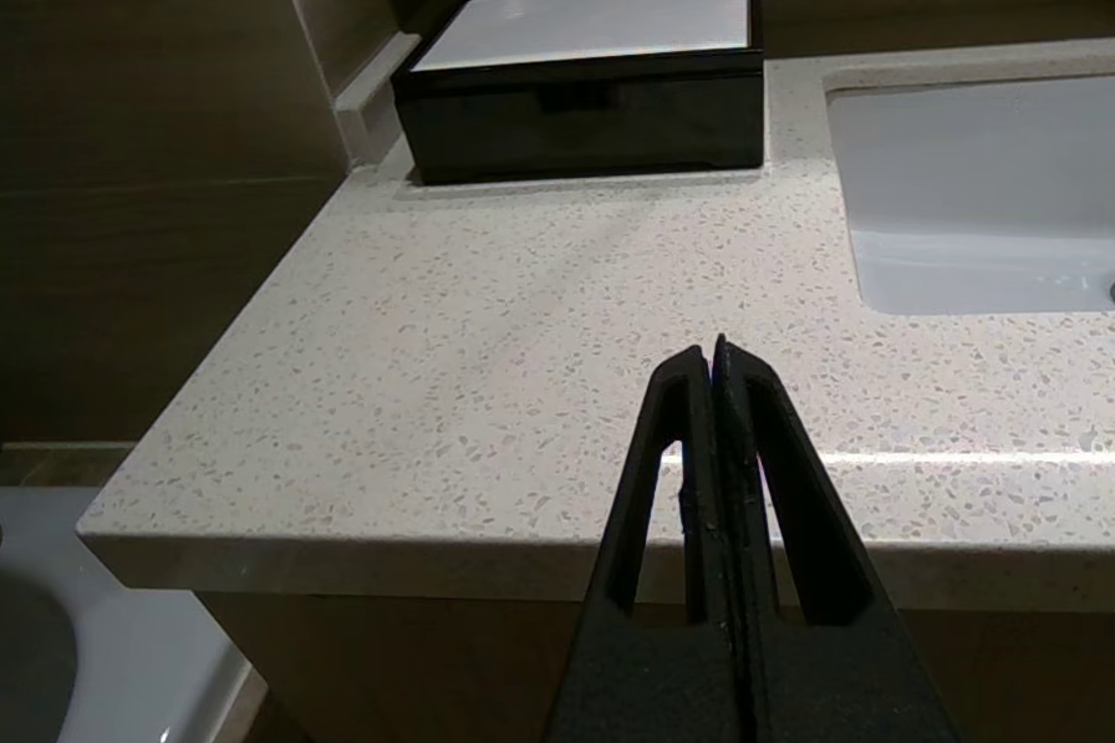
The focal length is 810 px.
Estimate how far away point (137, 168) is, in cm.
55.0
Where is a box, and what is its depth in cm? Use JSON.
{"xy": [583, 112], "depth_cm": 46.1}
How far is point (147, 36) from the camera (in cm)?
48.6
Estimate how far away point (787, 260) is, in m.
0.40
